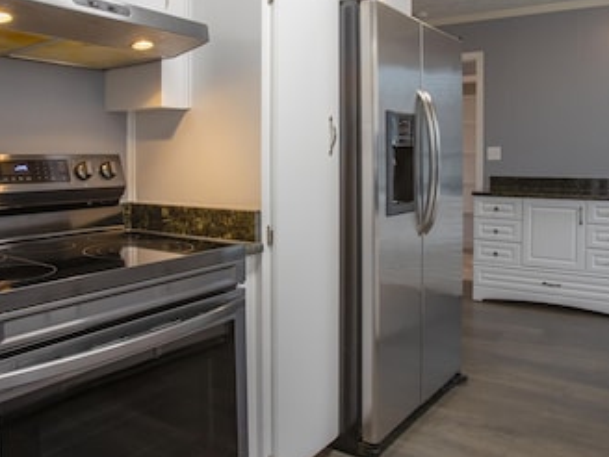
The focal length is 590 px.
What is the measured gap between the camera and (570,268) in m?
4.36

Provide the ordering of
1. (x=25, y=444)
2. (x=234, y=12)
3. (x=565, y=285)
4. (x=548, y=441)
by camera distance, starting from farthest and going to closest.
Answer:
(x=565, y=285) > (x=548, y=441) > (x=234, y=12) > (x=25, y=444)

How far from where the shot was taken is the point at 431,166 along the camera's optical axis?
2.51 m

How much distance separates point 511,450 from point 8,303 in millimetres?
1984

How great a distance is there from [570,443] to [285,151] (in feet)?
5.54

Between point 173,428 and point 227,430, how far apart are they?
219 millimetres

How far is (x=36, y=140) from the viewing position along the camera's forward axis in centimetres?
192

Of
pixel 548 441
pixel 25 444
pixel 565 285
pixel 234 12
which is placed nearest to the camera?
pixel 25 444

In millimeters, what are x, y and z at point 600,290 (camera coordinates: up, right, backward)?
(-443, 2162, -4270)

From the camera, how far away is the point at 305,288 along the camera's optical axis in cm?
213

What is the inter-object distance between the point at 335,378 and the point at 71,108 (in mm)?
1385

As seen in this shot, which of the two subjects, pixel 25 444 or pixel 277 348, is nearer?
pixel 25 444

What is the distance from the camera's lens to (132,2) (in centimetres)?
178

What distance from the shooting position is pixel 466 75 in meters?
5.72

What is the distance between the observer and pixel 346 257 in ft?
7.59

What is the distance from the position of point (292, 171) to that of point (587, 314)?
326 centimetres

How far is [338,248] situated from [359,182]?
27 centimetres

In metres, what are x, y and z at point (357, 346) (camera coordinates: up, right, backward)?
(-0.46, 0.21, -2.36)

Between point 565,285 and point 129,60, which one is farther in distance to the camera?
point 565,285

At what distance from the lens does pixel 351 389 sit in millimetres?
2383

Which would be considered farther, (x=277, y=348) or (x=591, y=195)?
(x=591, y=195)

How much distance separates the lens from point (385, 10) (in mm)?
2203

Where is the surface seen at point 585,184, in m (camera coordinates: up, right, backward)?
(0.36, 2.30, -4.71)
